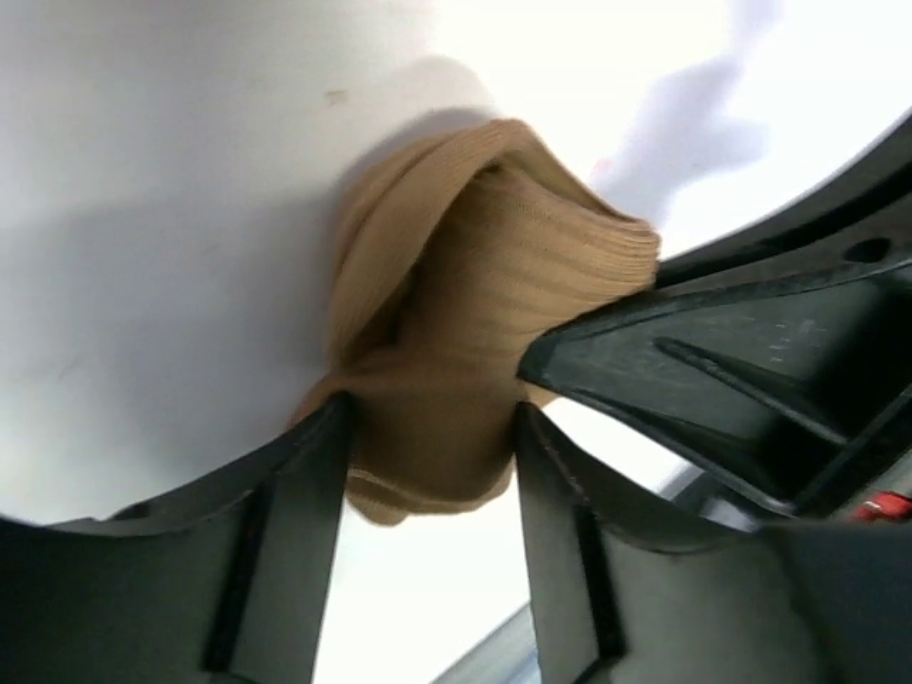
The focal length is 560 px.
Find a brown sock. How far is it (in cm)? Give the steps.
Position in the image: (473, 245)
Edge pixels: (356, 438), (555, 160)
Size in the image = √((555 − 356)² + (438 − 160)²) = 342 px
Actual size ≈ 8.4 cm
Depth = focal length × actual size / size in the image = 560 × 8.4 / 342 = 13.8 cm
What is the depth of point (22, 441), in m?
0.108
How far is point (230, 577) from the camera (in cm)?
7.2
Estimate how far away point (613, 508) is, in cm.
7.9
